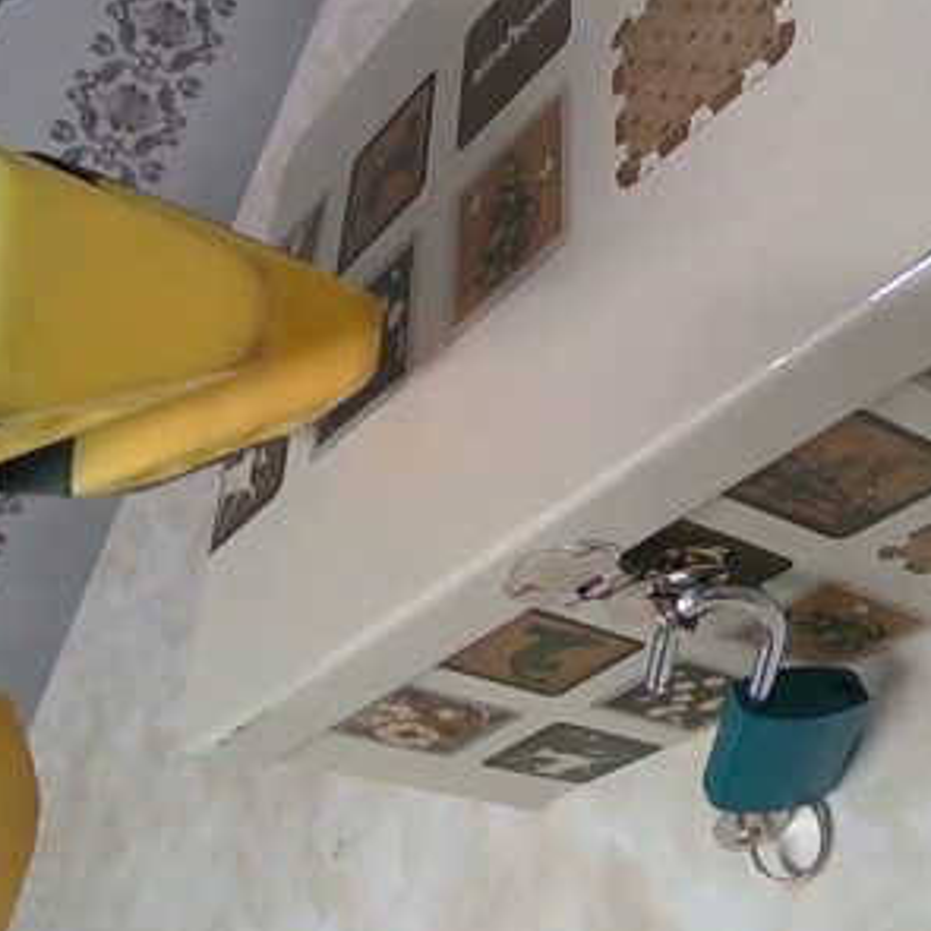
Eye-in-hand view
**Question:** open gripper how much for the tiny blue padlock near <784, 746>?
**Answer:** 2.6 cm

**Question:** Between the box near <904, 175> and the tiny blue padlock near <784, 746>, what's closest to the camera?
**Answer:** The box

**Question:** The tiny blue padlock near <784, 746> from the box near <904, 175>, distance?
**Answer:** 11.4 cm

